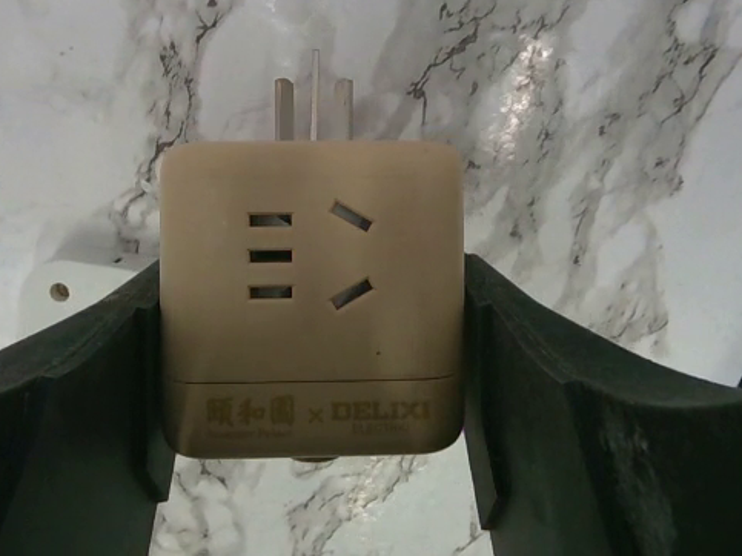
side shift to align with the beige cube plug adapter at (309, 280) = 0.001m to the left.
